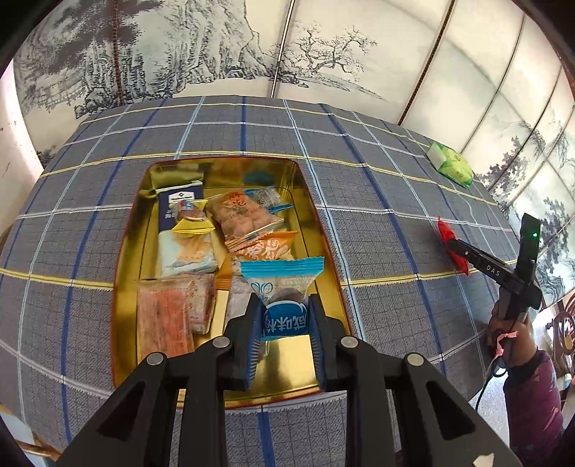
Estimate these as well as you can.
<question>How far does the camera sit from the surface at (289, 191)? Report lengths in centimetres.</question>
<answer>The camera is 27.2 centimetres from the surface at (289, 191).</answer>
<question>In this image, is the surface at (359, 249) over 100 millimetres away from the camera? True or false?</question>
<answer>True</answer>
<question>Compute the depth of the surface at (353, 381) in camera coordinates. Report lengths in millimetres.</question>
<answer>About 59 millimetres.</answer>
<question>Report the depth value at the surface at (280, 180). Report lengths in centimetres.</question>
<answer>Maybe 27.3 centimetres.</answer>
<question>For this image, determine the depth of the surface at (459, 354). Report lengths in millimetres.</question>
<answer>Maybe 198 millimetres.</answer>
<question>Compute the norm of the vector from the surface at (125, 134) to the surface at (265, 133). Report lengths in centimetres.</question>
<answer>Estimated: 28.9 centimetres.</answer>
